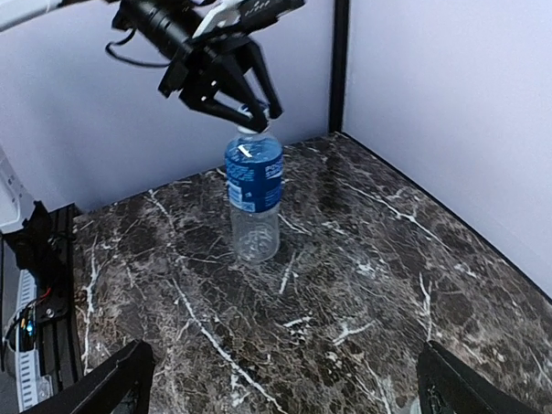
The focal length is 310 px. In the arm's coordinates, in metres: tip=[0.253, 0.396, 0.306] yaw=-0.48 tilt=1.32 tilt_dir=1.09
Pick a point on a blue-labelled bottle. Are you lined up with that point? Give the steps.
Blue-labelled bottle: at (254, 160)
Where the gripper would land, going straight down: below the image
Gap right in the image ~ -0.030 m
Gap up in the image ~ 0.230 m
Image right, in the arm's axes = (cos(yaw), sin(yaw)) = (cos(-0.48), sin(-0.48)) = (0.887, -0.462)
Image up, in the arm's axes = (-sin(yaw), cos(yaw)) = (0.462, 0.887)
Move = gap right * image right + gap up * image up = -0.030 * (0.887, -0.462) + 0.230 * (0.462, 0.887) = (0.080, 0.218) m
New position = tip + move = (0.253, 0.396) + (0.080, 0.218) = (0.333, 0.614) m
Length of the move = sqrt(0.080**2 + 0.218**2) = 0.232 m
Lined up (within 0.02 m)? 0.232 >= 0.02, so no
